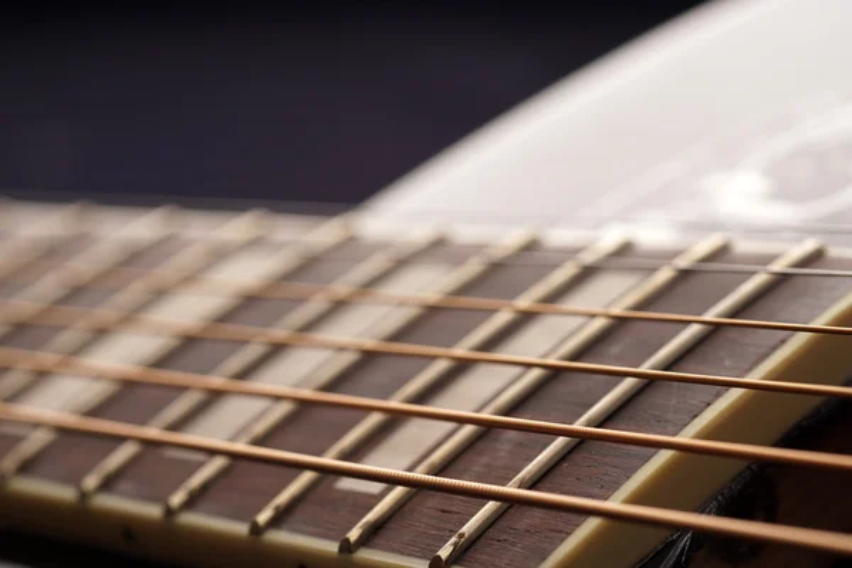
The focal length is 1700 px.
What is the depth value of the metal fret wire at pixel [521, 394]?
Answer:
About 16.4 centimetres from the camera.
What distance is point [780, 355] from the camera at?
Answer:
Point [780, 355] sits about 15.2 centimetres away.
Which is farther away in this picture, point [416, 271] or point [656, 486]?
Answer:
That's point [416, 271].
